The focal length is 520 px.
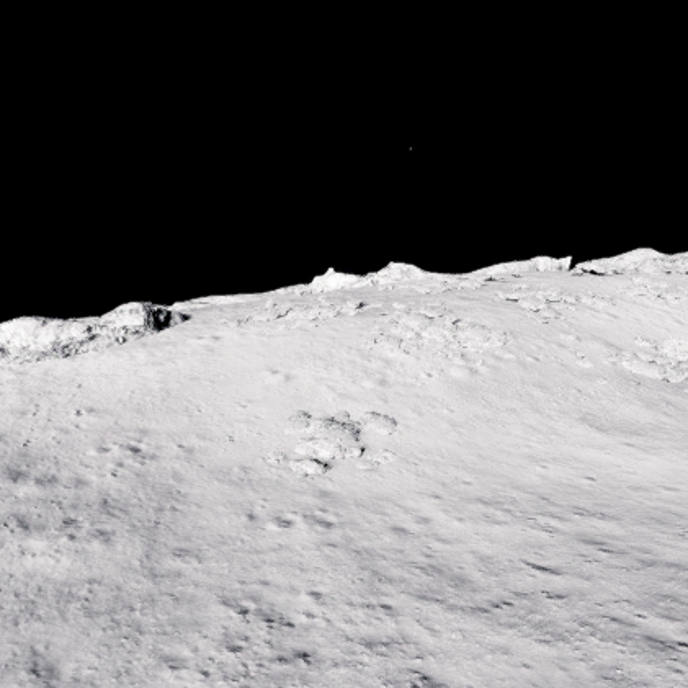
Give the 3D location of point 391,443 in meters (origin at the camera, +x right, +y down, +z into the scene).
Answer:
(1.86, 3.87, 19.47)

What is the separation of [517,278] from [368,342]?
20325 millimetres

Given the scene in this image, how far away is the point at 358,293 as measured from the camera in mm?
43042

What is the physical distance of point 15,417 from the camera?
23.2 metres

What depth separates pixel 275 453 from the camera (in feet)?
62.1

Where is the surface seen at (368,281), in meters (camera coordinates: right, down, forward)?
(2.48, -5.36, 48.89)

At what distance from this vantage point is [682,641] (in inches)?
339

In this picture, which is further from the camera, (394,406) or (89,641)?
(394,406)

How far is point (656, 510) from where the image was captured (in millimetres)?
13952

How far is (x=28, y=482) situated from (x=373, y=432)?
38.2 feet

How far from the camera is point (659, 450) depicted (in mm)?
18102

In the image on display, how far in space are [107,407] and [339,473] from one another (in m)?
12.3

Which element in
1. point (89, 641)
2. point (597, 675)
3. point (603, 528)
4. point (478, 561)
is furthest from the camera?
point (603, 528)

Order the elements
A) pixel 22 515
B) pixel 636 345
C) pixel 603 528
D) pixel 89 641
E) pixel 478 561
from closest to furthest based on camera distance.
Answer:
pixel 89 641 < pixel 478 561 < pixel 603 528 < pixel 22 515 < pixel 636 345

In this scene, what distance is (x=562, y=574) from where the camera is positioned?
36.5ft

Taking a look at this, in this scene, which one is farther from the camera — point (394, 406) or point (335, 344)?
point (335, 344)

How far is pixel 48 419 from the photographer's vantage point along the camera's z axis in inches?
904

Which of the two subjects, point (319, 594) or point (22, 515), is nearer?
point (319, 594)

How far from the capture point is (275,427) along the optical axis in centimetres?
2122

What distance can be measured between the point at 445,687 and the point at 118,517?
10.8 metres

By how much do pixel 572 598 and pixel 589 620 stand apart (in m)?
0.74

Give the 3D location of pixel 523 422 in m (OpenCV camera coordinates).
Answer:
(7.50, 3.31, 20.80)

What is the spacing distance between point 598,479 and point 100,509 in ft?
51.1
